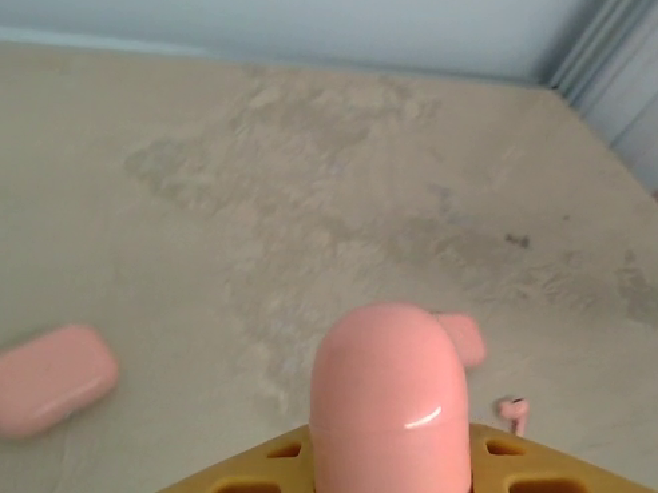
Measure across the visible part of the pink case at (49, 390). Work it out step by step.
Real size ≈ 4.4 cm
Opposite edges: (26, 343), (63, 418)
Size in pixels = √((63 - 26)² + (418 - 343)²) = 84 px
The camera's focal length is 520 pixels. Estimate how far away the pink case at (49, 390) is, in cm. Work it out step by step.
Distance = focal length × real size / size in pixels = 520 × 4.4 / 84 = 27.2 cm
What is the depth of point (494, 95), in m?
0.731
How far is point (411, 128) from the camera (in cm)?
58.4
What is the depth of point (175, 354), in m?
0.313
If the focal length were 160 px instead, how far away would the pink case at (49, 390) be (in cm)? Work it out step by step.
Distance = focal length × real size / size in pixels = 160 × 4.4 / 84 = 8.4 cm
